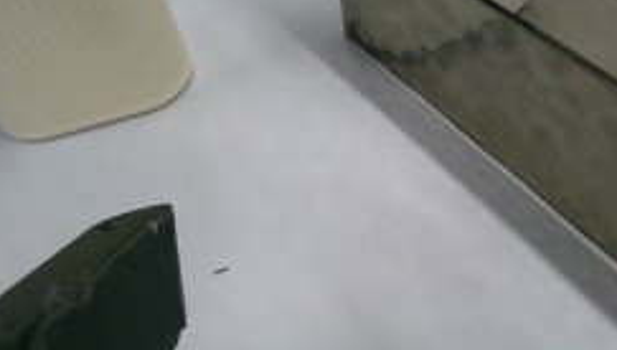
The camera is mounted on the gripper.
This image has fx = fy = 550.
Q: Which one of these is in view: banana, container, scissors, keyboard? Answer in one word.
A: Container
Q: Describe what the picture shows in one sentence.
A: A dark gripper finger reaches over a pale white surface, with part of a cream ribbed object at the top left and a mottled grey-brown box-like object at the right.
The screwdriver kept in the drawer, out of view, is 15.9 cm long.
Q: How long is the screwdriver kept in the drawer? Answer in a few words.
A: 15.9 cm
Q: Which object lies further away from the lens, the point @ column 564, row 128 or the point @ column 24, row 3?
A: point @ column 24, row 3
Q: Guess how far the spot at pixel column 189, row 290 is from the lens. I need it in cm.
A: 22.6
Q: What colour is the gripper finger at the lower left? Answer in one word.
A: Black
